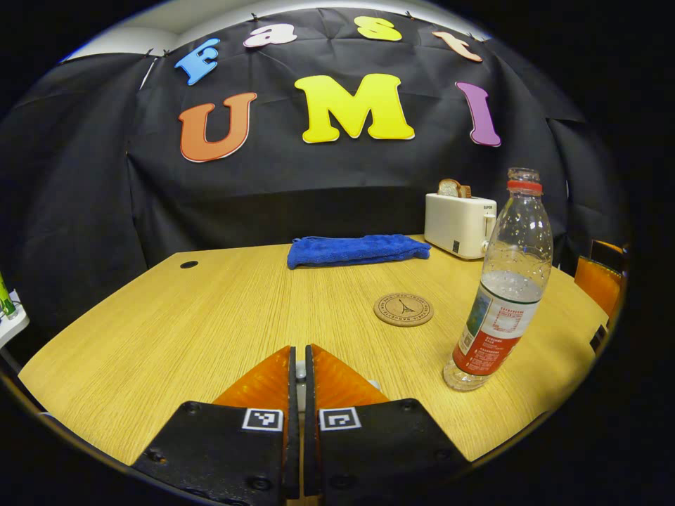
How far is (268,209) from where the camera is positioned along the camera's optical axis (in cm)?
61.9

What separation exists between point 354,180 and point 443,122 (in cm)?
38.1

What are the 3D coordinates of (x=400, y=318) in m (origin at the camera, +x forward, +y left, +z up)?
(0.283, -0.087, -0.098)

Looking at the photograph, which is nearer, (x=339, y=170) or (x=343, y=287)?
(x=343, y=287)

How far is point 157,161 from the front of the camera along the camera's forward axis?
0.54 meters

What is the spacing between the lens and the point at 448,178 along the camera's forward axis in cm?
59.7

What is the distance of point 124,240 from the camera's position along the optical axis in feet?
1.74

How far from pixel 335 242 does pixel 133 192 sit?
30.40 inches

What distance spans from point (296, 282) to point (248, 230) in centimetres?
32.8

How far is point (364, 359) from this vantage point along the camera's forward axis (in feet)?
0.71

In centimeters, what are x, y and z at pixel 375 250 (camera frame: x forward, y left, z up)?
(50.1, -8.5, 0.6)

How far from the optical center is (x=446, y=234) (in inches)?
20.31

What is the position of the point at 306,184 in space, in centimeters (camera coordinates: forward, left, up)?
(60.0, 8.3, 21.9)

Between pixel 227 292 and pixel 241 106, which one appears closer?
pixel 227 292

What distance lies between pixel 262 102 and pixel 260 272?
1.959ft

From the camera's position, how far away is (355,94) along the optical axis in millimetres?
520

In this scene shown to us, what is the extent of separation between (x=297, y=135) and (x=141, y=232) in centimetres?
68.6

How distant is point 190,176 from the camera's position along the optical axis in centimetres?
57.6

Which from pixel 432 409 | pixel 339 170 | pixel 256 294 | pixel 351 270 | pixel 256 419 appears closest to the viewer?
pixel 256 419

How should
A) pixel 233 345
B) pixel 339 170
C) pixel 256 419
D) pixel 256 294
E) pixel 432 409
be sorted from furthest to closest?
pixel 339 170, pixel 256 294, pixel 233 345, pixel 432 409, pixel 256 419

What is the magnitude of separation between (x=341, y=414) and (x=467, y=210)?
499 millimetres

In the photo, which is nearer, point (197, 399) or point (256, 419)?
point (256, 419)

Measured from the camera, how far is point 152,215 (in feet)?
1.97
